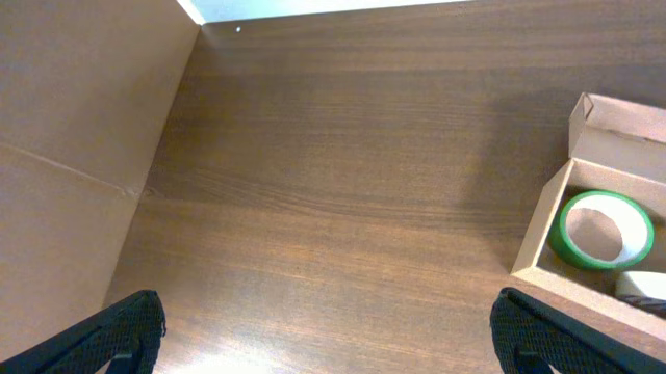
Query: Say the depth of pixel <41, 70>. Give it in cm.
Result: It's roughly 48.3 centimetres from the lens.
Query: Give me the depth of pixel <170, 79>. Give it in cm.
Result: The camera is 70.9 centimetres from pixel <170, 79>.
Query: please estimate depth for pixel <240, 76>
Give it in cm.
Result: That's 69.3 centimetres.
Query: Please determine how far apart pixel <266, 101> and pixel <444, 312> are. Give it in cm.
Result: 47.8 centimetres
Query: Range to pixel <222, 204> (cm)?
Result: Approximately 60.1 centimetres.
